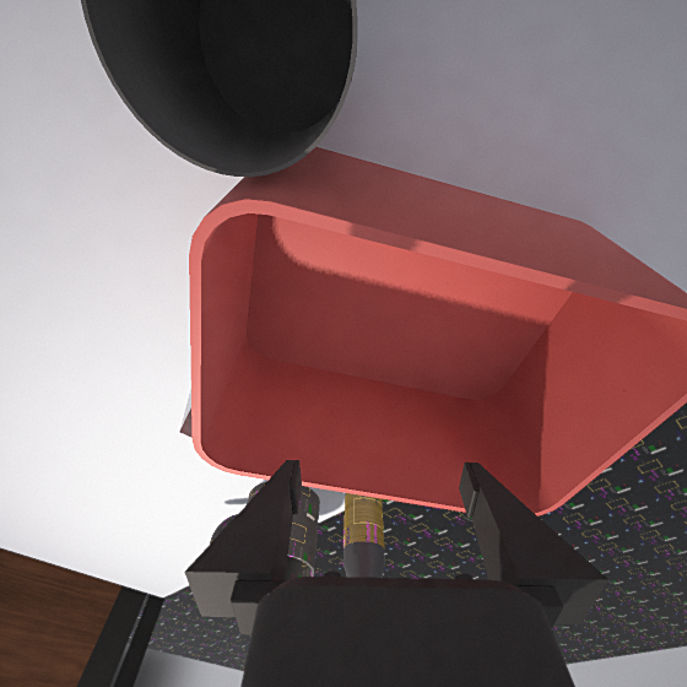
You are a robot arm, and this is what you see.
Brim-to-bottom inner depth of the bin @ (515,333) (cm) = 10.8
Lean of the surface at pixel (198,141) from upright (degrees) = 0
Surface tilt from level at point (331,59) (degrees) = 0
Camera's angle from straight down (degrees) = 38
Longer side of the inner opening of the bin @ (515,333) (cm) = 22.7
